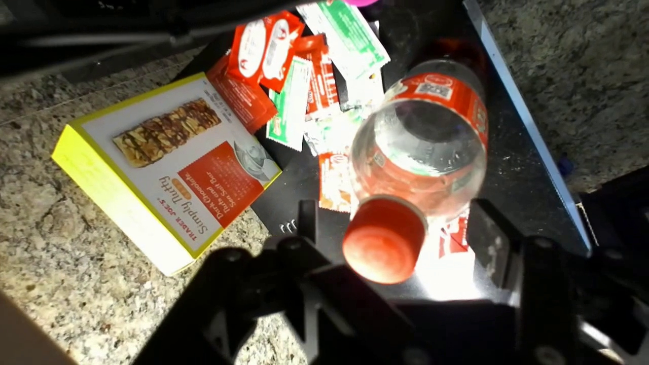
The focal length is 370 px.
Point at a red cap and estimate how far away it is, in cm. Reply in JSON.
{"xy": [386, 229], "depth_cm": 13.4}
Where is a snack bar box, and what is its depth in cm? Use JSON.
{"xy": [163, 157], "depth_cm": 31.2}
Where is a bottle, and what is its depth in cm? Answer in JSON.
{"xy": [418, 152], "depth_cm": 16.9}
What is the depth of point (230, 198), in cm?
34.7
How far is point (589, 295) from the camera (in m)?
0.114
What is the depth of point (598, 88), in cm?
52.4
